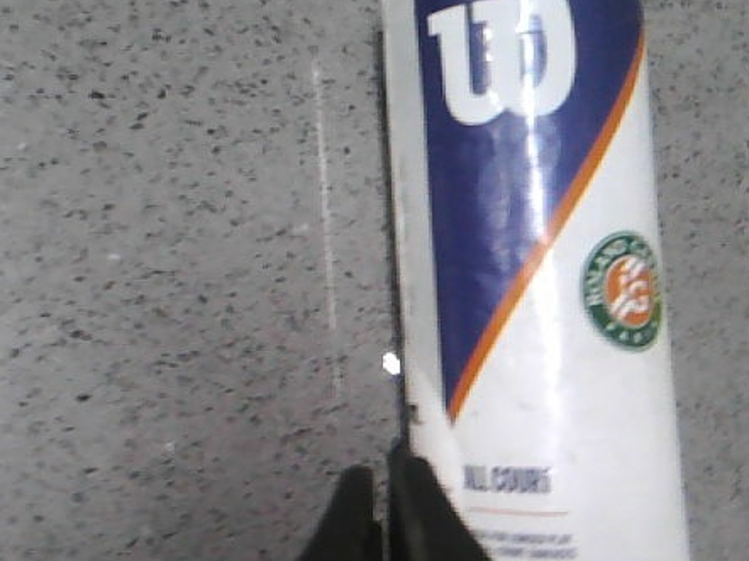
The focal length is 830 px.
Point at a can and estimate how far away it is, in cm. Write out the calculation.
Position in the image: (538, 358)
Endpoints: (404, 333), (662, 312)
Size in pixels = √((662 − 404)² + (333 − 312)²) = 259 px
True size ≈ 6.5 cm
Depth = focal length × true size ÷ size in pixels = 830 × 6.5 ÷ 259 = 20.8 cm
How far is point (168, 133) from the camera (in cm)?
24.3
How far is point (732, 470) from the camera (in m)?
0.31
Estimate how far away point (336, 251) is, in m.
0.26
